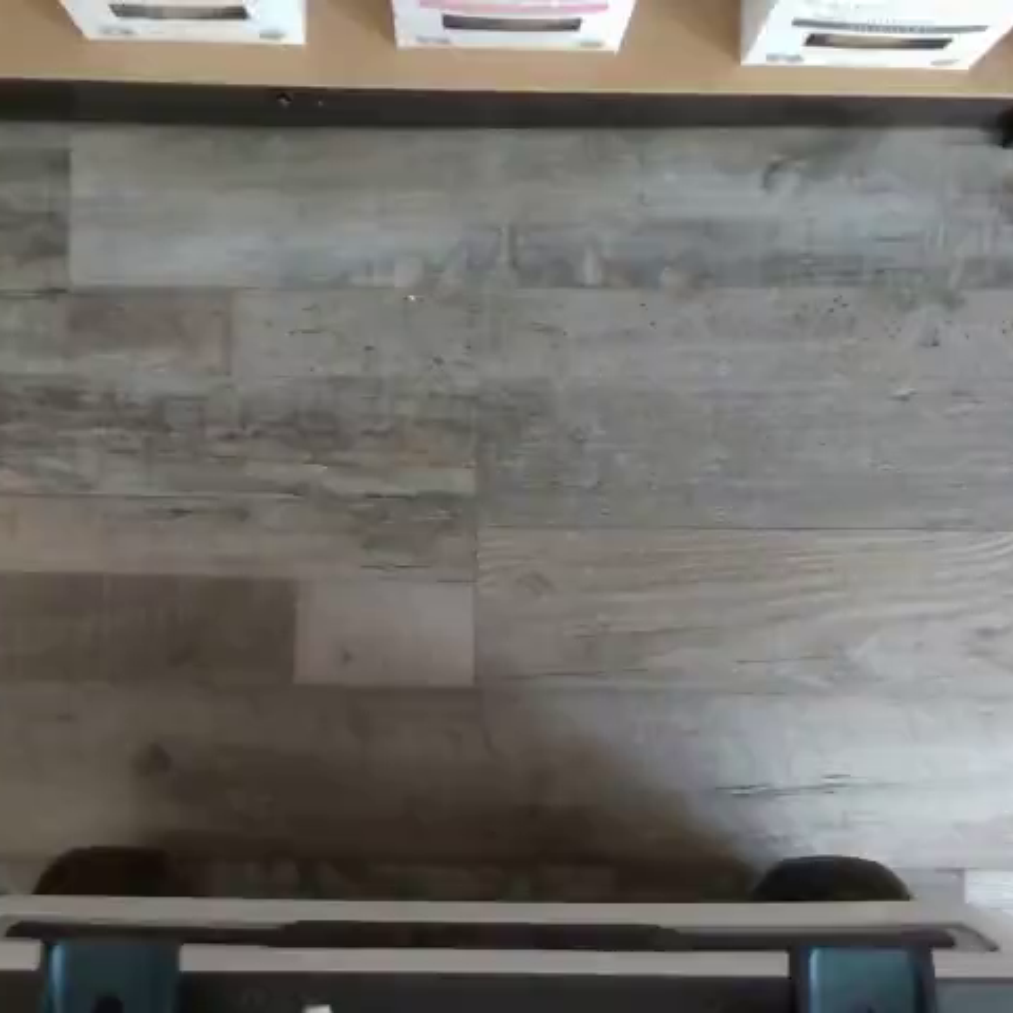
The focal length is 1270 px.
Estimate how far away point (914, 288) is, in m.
0.754
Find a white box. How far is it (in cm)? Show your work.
Location: (800, 32)
Edges: (743, 34), (1003, 34)
Apparent size = 1003 - 743 = 260 px
Actual size: about 12.4 cm
Depth = focal length * actual size / apparent size = 1270 * 12.4 / 260 = 60.6 cm
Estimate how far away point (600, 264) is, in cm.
76.1
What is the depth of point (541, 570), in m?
0.756
